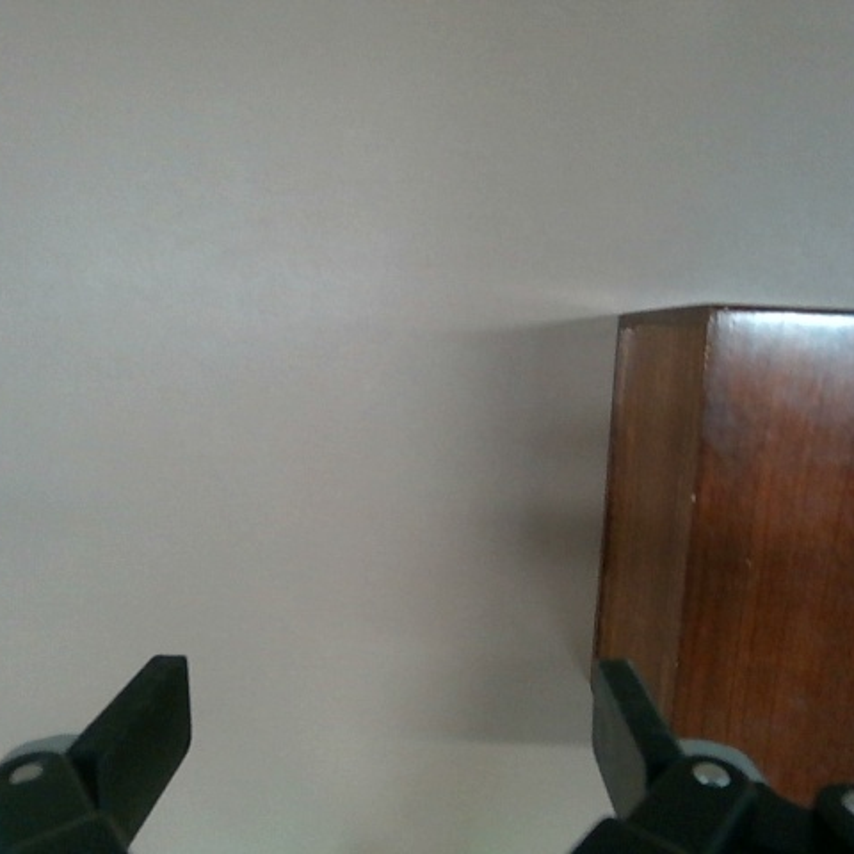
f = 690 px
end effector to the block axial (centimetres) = 25
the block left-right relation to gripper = right
